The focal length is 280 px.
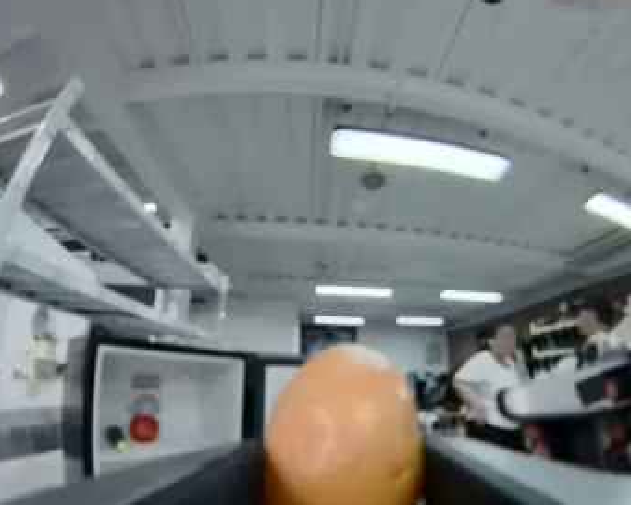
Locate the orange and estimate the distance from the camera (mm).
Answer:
[341,463], 64 mm

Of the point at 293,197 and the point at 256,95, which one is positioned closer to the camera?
the point at 256,95

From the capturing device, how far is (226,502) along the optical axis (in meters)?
0.056

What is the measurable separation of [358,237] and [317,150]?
4.299 ft

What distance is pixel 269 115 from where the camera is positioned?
6.462ft

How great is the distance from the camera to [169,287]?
2358mm

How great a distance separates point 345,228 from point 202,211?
1.610 m

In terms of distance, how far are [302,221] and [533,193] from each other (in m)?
2.505

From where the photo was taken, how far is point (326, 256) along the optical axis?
4099mm

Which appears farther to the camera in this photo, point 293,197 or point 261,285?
point 261,285

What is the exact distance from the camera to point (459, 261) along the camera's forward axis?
3890 mm

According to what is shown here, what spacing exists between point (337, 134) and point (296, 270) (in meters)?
3.276

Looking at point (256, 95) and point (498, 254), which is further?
point (498, 254)

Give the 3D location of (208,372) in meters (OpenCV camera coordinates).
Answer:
(-0.339, 0.361, 0.785)

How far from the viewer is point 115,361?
24.56 inches

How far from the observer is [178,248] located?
5.140 ft

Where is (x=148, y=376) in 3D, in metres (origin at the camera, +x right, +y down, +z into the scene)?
(-0.483, 0.334, 0.686)

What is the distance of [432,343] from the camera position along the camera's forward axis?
5407 millimetres
